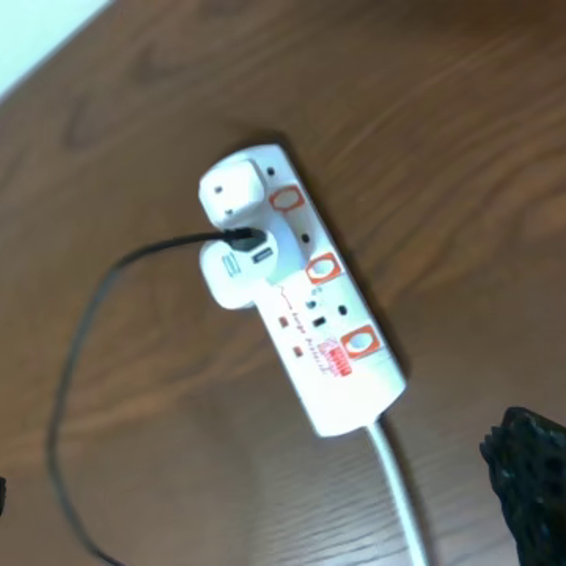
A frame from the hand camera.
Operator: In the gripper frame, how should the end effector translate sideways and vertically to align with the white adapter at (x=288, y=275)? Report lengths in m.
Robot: 0.043 m to the right; 0.061 m down.
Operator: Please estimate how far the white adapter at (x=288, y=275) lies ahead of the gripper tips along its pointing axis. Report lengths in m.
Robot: 0.225 m.
